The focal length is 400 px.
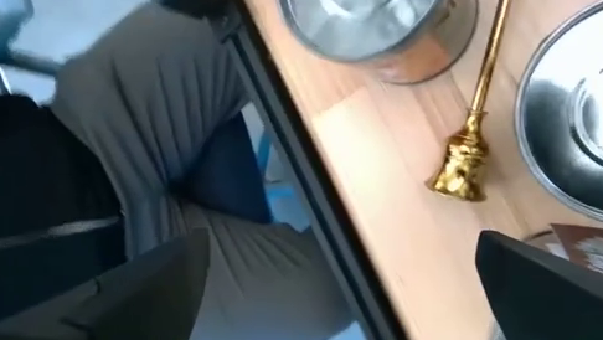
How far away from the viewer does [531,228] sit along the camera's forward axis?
0.694 ft

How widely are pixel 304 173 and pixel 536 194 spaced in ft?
0.454

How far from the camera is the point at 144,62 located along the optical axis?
61.8cm

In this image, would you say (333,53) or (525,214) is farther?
(525,214)

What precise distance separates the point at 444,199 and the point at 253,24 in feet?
0.589

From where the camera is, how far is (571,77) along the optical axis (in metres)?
0.133

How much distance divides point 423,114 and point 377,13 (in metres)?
0.093

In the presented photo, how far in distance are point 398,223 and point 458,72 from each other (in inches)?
3.74

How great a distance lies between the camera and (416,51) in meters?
0.172

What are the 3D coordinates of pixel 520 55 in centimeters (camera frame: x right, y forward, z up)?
(11.5, 20.8, 6.0)

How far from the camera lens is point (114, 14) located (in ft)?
5.062

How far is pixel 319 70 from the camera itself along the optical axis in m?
0.266

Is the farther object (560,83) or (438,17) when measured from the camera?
(438,17)

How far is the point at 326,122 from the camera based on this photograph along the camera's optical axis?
0.875 ft

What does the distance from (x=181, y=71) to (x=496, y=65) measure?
51.4 centimetres

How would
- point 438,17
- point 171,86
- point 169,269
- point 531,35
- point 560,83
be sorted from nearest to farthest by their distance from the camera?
point 169,269, point 560,83, point 438,17, point 531,35, point 171,86

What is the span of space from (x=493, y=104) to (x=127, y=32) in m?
0.575

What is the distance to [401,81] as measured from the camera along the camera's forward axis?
0.226 m

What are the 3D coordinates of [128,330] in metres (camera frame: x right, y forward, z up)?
(-0.029, 0.068, -0.027)

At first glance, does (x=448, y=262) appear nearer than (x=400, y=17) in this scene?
No

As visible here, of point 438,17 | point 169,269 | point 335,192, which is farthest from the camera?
point 335,192

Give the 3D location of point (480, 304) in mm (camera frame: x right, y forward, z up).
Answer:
(103, 227, -78)

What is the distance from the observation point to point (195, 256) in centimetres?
9.6
